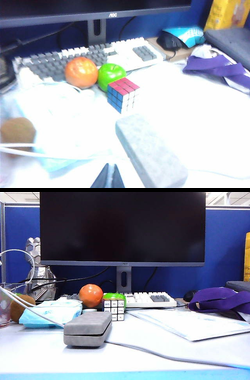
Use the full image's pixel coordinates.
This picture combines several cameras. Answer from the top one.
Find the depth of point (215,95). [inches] The depth of point (215,95) is 20.3in.
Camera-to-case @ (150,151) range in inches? By my estimate, the case @ (150,151) is 12.2in from the camera.
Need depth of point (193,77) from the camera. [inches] By my estimate, point (193,77) is 22.8in from the camera.
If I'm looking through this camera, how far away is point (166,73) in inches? Point (166,73) has a depth from the camera of 23.0in.
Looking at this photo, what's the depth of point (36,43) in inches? Point (36,43) is at a depth of 21.2in.
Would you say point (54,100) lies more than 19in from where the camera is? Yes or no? No.
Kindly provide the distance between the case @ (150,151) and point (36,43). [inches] A straight line from the case @ (150,151) to point (36,43) would be 18.3in long.
